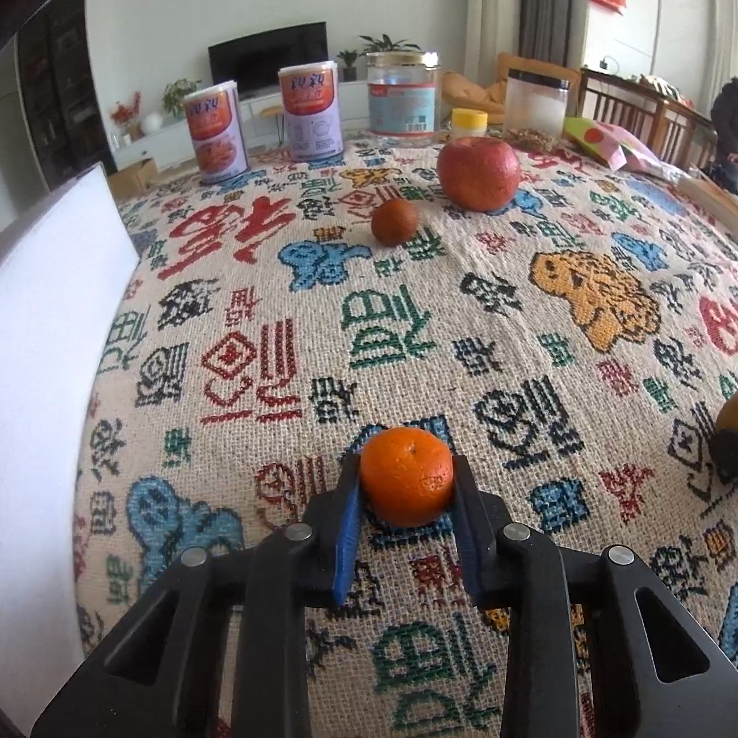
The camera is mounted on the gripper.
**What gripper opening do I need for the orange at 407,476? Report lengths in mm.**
29

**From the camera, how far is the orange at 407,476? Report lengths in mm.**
102

